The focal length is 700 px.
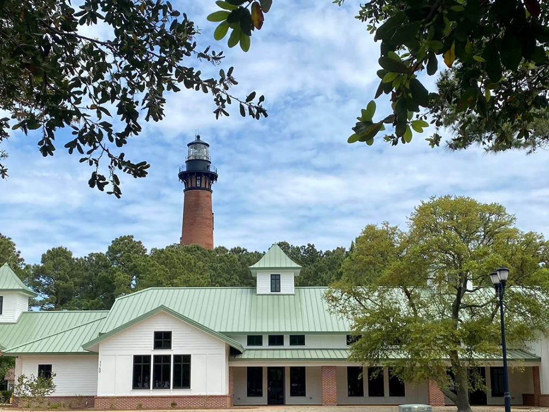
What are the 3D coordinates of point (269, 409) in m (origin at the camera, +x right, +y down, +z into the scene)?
(-0.21, 9.26, 31.26)

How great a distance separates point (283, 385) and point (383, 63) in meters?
34.7

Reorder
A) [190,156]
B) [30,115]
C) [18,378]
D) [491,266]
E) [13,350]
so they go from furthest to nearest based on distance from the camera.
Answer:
[190,156] > [13,350] > [491,266] > [18,378] > [30,115]

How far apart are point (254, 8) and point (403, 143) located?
1199mm

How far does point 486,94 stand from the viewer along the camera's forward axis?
587cm

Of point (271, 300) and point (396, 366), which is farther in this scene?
point (271, 300)

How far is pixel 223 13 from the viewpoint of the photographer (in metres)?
3.43

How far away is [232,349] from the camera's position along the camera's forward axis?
35.8 meters

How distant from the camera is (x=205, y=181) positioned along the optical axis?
3027 inches

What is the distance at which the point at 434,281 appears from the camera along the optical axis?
26.8 metres

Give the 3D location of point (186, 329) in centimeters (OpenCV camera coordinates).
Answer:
(-427, 602, 3368)

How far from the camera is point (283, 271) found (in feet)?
134

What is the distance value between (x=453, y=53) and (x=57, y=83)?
3364 millimetres

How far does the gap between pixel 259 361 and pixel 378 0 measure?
1132 inches

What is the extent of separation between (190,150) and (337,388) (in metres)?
46.0

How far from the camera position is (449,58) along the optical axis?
3884mm

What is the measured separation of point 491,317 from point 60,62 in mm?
22694

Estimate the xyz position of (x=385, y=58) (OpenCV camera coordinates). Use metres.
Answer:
(0.52, -0.69, 3.34)

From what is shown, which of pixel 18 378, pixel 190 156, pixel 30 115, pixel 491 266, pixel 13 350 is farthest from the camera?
pixel 190 156

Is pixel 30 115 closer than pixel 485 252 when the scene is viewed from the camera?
Yes

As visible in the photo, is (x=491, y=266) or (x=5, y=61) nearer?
(x=5, y=61)

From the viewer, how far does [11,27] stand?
6146mm

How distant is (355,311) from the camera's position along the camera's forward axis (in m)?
28.3
